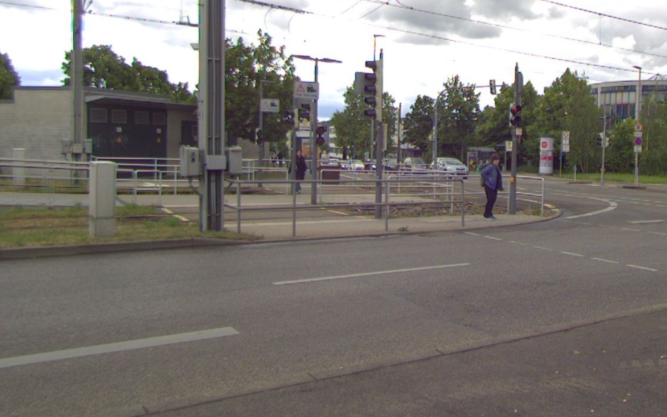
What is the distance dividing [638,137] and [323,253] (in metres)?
51.9

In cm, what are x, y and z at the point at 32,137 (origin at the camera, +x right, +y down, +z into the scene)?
(-1294, -301, 2898)

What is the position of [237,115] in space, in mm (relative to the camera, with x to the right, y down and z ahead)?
(-4885, -4639, 32926)

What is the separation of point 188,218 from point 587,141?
5325 centimetres

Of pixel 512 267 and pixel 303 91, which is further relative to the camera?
pixel 303 91

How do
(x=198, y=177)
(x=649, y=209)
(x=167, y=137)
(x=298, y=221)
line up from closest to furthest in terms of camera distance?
(x=198, y=177) → (x=298, y=221) → (x=649, y=209) → (x=167, y=137)

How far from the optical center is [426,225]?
1261 cm

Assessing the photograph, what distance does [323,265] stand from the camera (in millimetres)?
8389

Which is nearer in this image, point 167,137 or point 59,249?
point 59,249

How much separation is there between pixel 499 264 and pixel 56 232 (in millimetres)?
7036

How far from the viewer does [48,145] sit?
2874cm

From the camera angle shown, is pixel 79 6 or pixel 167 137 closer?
pixel 79 6

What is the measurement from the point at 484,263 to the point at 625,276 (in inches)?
72.8

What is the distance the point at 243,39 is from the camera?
31917 millimetres

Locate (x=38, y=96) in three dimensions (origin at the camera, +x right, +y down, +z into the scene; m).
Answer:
(-12.59, -4.72, 28.58)

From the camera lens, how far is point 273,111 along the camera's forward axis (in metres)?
30.9

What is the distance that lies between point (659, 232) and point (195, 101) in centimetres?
943

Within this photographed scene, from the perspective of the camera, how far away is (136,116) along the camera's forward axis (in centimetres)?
3115

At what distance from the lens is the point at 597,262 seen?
28.6 ft

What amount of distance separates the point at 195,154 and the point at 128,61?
53.2m

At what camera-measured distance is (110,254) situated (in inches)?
364

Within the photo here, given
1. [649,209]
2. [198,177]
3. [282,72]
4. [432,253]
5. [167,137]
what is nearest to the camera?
[432,253]

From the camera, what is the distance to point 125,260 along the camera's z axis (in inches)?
349
